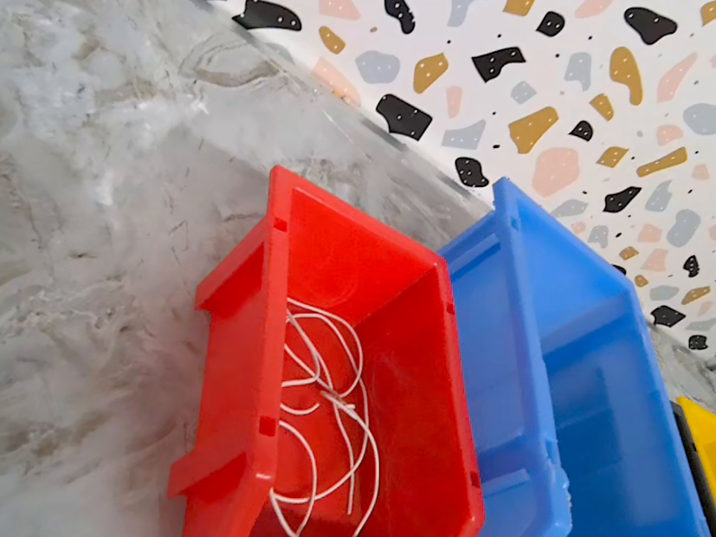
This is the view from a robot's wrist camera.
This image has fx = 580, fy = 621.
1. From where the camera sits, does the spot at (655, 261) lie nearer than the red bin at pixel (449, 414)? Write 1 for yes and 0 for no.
0
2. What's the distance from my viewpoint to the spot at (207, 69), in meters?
It's roughly 0.399 m from the lens.
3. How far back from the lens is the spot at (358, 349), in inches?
Approximately 14.2 in.
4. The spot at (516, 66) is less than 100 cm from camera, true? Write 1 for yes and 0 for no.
1
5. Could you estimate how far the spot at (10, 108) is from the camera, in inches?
Roughly 11.5 in from the viewpoint.
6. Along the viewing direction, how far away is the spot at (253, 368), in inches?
That's 9.0 in.
